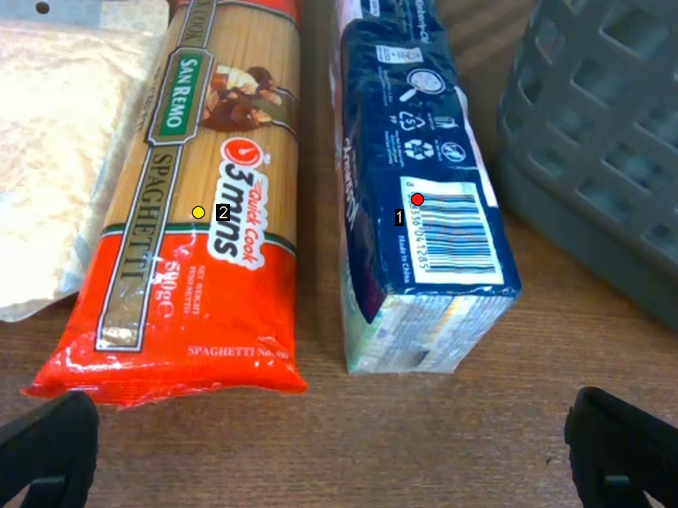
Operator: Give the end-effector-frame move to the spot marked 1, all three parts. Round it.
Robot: 0.03 meters to the right, 0.02 meters up, 0.09 meters forward
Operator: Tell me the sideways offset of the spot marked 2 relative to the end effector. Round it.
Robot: 0.07 meters to the left
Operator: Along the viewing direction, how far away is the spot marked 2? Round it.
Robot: 0.20 meters
